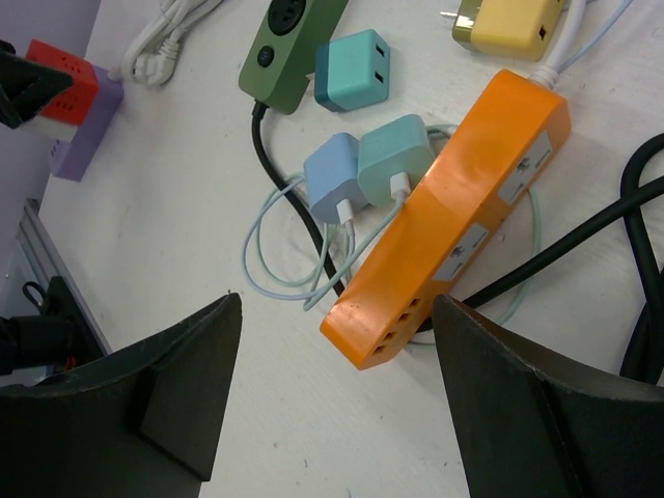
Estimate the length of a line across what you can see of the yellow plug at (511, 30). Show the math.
Physical size ≈ 5.0 cm
Endpoints: (452, 30), (553, 30)
Apparent size = 553 − 452 = 101 px
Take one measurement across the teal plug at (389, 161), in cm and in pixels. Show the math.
Physical size ≈ 4.1 cm
Endpoints: (358, 178), (429, 142)
Apparent size = √((429 − 358)² + (178 − 142)²) = 80 px
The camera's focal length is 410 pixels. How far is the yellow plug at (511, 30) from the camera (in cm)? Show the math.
Depth = focal length × physical size / apparent size = 410 × 5.0 / 101 = 20.3 cm
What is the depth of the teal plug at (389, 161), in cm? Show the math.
Depth = focal length × physical size / apparent size = 410 × 4.1 / 80 = 21.0 cm
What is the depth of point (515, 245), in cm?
21.7
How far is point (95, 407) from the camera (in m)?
0.064
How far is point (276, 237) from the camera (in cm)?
32.4
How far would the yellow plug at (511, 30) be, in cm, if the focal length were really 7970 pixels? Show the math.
Depth = focal length × physical size / apparent size = 7970 × 5.0 / 101 = 394.6 cm
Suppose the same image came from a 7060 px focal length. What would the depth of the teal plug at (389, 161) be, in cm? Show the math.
Depth = focal length × physical size / apparent size = 7060 × 4.1 / 80 = 361.8 cm
